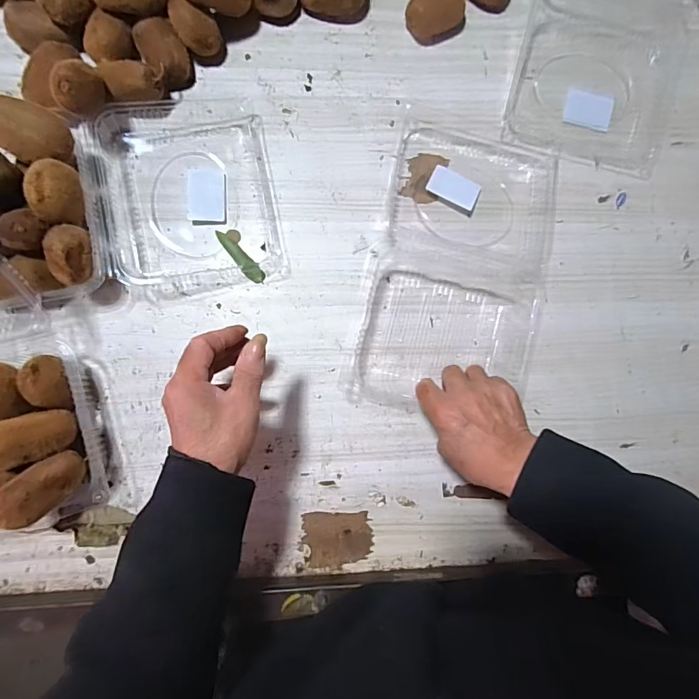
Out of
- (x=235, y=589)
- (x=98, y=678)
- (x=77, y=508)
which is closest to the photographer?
(x=98, y=678)

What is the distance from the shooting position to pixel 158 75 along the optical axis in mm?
466

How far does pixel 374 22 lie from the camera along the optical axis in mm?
518

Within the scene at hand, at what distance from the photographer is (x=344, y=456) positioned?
510 millimetres

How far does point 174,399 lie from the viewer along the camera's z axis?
0.351m

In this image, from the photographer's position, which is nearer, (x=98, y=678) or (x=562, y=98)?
(x=98, y=678)

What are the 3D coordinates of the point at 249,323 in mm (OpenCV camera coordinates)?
(-114, -31, 507)

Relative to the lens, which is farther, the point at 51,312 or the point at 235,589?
the point at 235,589

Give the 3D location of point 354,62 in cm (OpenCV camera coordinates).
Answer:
(0.7, -34.8, 51.8)

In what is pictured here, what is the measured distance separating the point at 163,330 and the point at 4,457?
181 millimetres

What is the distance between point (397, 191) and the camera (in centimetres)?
51.5

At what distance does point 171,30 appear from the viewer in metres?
0.469

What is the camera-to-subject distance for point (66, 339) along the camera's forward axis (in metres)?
0.492

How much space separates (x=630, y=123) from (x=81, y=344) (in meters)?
0.695

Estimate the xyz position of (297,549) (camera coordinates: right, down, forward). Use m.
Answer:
(-0.057, 0.221, 0.505)

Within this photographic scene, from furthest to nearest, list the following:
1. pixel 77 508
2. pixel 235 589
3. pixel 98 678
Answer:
1. pixel 235 589
2. pixel 77 508
3. pixel 98 678

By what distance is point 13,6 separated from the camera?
0.460m

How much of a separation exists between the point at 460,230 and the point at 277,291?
0.749ft

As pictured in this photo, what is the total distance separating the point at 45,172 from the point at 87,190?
71mm

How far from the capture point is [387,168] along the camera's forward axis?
516 mm

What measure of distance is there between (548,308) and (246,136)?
409 millimetres

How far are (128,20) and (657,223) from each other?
25.85 inches
